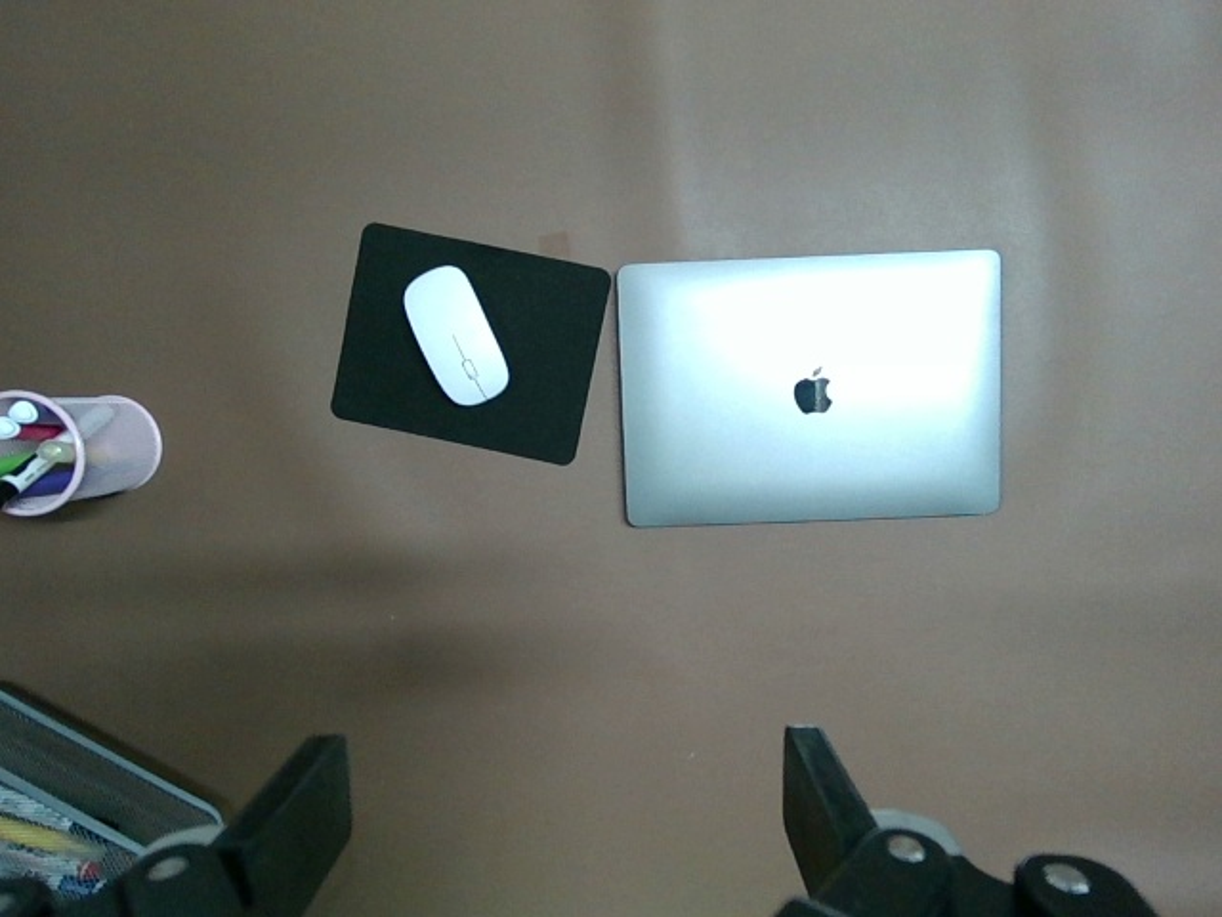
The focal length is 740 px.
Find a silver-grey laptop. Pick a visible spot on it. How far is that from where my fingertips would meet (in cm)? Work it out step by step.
Where the fingertips would meet: pixel (570, 746), depth ≈ 16.4 cm
Silver-grey laptop: pixel (799, 390), depth ≈ 59.1 cm
Ahead = object depth - fingertip depth = 59.1 - 16.4 = 42.7 cm
Right of the fingertips ≈ 15.6 cm
Down from the fingertips ≈ -12.3 cm
Total distance = sqrt(ahead^2 + right^2 + down^2) = sqrt(42.7^2 + 15.6^2 + (-12.3)^2) = 47.1 cm
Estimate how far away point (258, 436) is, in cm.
61.7
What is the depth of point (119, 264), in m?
0.607
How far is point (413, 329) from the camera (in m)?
0.582
